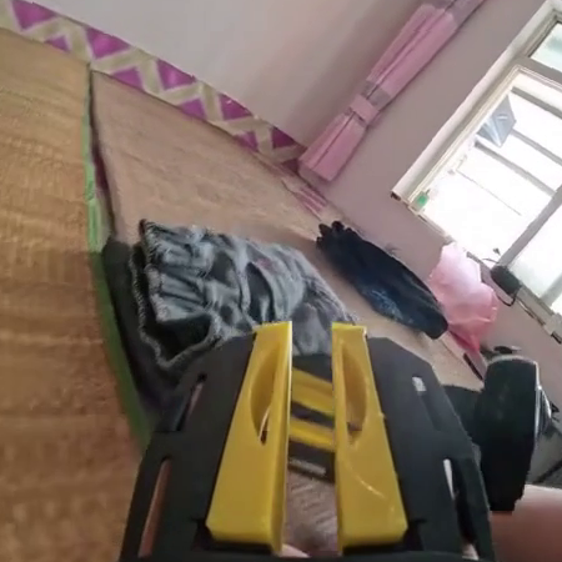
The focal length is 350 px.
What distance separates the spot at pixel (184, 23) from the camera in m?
2.03 metres
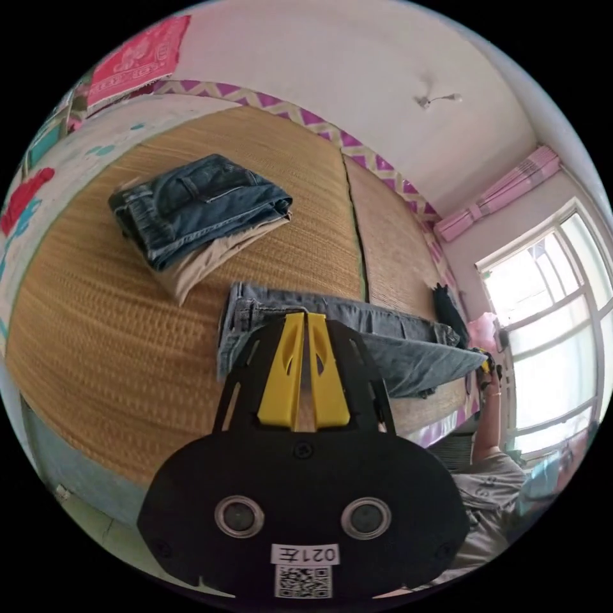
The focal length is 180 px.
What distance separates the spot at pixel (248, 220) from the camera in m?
0.45 metres
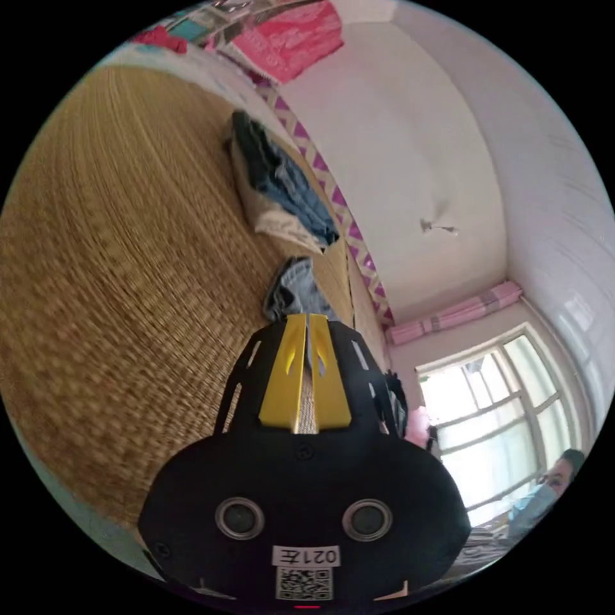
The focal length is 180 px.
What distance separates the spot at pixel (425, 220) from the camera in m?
2.14 metres
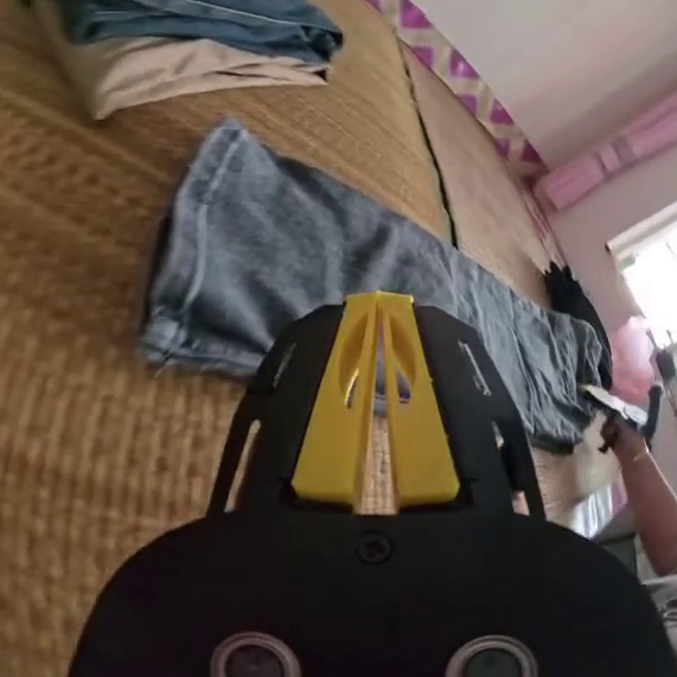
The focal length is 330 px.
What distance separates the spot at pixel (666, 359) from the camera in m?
1.58 metres
